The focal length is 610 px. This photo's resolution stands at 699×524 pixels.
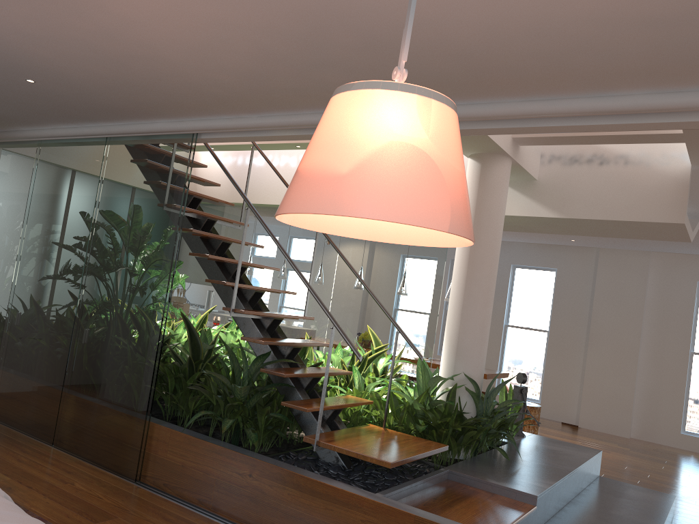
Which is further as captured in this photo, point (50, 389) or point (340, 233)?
point (50, 389)

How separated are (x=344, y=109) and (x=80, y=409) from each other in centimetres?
395

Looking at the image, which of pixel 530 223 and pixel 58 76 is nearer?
pixel 58 76

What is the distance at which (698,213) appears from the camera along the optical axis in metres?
6.01

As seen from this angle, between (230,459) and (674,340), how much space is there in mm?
7289

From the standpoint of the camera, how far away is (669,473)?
660 cm

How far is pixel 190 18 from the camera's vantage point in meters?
2.38

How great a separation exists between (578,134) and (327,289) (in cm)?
298

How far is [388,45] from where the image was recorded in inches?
92.8

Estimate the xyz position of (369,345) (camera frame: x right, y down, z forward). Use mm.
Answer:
(196, 815, 5902)

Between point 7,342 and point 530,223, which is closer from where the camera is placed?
point 7,342

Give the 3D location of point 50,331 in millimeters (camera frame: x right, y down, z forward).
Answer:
(-2246, 520, 4542)

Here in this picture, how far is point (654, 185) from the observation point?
460 cm

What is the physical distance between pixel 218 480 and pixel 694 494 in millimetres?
4730

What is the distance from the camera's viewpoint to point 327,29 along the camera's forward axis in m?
2.30

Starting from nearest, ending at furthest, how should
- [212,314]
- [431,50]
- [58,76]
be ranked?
[431,50], [58,76], [212,314]

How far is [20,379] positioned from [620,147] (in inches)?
197

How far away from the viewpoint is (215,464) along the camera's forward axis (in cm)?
359

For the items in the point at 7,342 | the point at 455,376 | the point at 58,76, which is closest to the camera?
the point at 58,76

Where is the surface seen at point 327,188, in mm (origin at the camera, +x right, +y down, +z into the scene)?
(-35, -114, 943)

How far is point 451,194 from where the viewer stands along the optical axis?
0.97m

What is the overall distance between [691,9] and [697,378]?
7.99 metres

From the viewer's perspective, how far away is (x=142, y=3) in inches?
90.7
